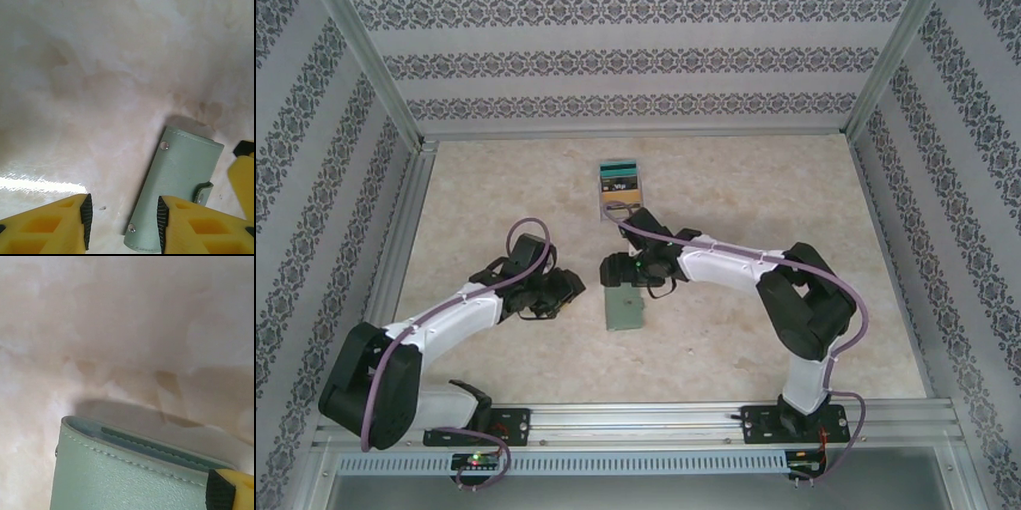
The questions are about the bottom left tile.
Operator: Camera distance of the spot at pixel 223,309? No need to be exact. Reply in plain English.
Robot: Along the camera's viewing axis, the spot at pixel 223,309 is 11 centimetres out.
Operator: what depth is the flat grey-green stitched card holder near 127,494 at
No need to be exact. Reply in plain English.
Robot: The range from the camera to the flat grey-green stitched card holder near 127,494 is 12 centimetres.
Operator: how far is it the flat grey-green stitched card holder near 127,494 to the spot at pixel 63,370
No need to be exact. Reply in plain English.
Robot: distance from the flat grey-green stitched card holder near 127,494 to the spot at pixel 63,370 is roughly 6 centimetres
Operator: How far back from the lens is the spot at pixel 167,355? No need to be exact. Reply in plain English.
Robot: The depth of the spot at pixel 167,355 is 12 centimetres.
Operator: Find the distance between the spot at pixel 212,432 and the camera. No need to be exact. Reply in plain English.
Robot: In camera coordinates, the spot at pixel 212,432 has a depth of 12 centimetres.
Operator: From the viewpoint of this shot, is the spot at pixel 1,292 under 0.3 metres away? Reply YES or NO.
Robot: YES
